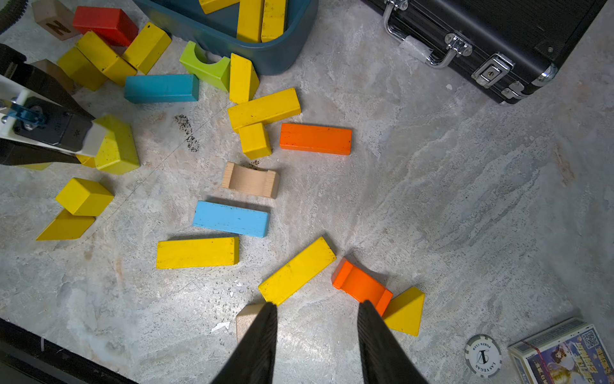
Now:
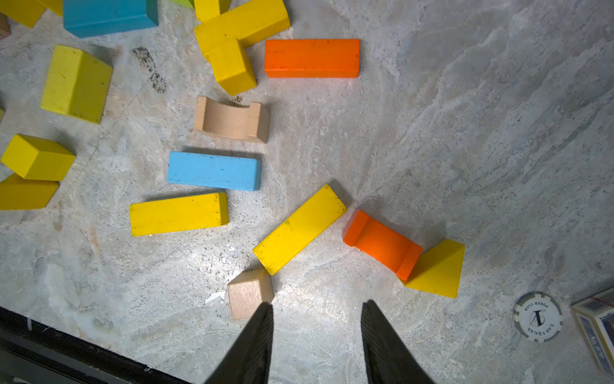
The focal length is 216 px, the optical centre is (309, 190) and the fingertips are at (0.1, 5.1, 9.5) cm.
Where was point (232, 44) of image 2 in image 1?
[257, 126]
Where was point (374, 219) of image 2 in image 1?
[357, 266]
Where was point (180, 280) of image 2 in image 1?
[191, 310]
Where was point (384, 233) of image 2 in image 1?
[365, 278]
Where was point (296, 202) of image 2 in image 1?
[295, 248]
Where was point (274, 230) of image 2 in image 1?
[277, 271]
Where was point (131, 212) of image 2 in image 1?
[158, 248]
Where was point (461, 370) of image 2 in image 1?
out of view
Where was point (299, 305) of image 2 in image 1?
[292, 337]
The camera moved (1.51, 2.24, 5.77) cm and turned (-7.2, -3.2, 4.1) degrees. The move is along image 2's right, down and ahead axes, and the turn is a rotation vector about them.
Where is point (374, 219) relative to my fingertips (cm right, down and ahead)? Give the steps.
Match in image 1: (357, 266)
Lens distortion: small, but non-square pixels can throw off triangulation
Depth ~ 19.7 cm
Right of the camera = (x - centre x) * depth / focal length = (374 - 309) * 19.7 / 216 = 5.9 cm
Down from the camera = (y - centre y) * depth / focal length = (219 - 190) * 19.7 / 216 = 2.6 cm
Offset = (right, down, depth) - fingertips = (5.9, 2.6, 19.7) - (0.1, 5.1, 9.5) = (5.8, -2.5, 10.2) cm
If I closed now, would that point be between the fingertips? no
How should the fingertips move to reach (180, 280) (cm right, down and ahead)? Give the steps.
Match in image 1: (191, 310)
Lens distortion: small
With the camera's turn undone = (191, 310) rotated by (7.2, 3.2, -4.1) degrees = (220, 281)
Shift in x = 220 - 180 = 40 px
Pixels from centre = 220 - 309 = -89 px
Depth = (focal length * move right - pixels from centre * move ahead) / shift = (216 * 1.51 - (-89) * 5.77) / 40 = (326.16 - (-513.53)) / 40 = 839.69 / 40 = 21.0 cm
Right of the camera ~ -12.6 cm
Down from the camera ~ 8.2 cm
Offset = (right, down, depth) - fingertips = (-12.6, 8.2, 21.0) - (0.1, 5.1, 9.5) = (-12.7, 3.1, 11.5) cm
If I closed now, would that point be between the fingertips? no
